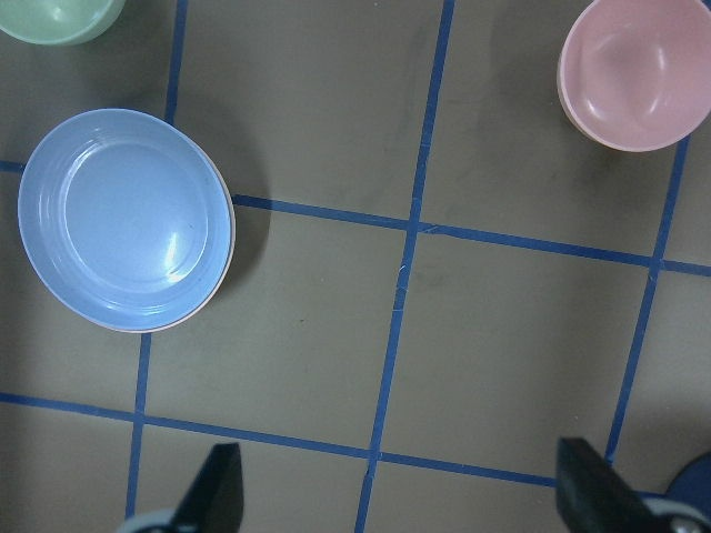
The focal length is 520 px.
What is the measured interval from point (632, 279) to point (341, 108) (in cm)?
32.8

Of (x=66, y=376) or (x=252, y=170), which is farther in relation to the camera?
(x=66, y=376)

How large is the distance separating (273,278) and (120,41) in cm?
26.6

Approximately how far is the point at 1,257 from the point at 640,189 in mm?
635

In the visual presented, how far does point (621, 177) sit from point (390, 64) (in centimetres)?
24.4

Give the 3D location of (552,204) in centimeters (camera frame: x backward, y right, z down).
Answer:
(-49.7, 18.7, -5.9)

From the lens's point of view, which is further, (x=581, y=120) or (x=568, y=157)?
(x=568, y=157)

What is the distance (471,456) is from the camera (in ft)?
1.75

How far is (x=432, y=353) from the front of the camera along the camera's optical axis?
20.50 inches

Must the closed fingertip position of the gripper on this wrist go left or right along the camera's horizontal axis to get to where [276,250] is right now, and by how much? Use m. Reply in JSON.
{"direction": "left", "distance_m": 0.092}

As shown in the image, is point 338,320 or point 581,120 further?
point 338,320

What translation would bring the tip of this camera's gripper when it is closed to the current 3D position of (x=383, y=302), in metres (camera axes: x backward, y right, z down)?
(-0.355, 0.014, -0.022)

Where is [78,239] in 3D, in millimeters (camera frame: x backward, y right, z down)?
(-502, -272, -27)

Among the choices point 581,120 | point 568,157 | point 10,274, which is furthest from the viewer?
point 10,274

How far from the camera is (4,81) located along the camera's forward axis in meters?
0.50

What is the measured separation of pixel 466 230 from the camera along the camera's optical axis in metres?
0.50

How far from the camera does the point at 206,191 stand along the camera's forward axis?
18.95 inches

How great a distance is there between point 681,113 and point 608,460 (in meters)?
0.34

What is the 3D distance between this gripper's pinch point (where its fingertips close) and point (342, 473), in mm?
415

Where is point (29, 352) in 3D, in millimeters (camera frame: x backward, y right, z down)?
(-534, -341, 89)

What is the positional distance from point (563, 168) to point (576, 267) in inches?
3.80

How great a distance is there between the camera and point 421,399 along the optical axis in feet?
1.73

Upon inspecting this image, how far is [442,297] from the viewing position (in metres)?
0.51

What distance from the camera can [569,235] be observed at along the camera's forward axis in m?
0.50

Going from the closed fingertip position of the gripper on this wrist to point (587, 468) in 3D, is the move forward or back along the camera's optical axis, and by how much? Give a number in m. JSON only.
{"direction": "back", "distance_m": 0.033}

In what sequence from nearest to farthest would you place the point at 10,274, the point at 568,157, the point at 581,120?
the point at 581,120 < the point at 568,157 < the point at 10,274

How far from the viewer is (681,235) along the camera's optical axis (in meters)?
0.50
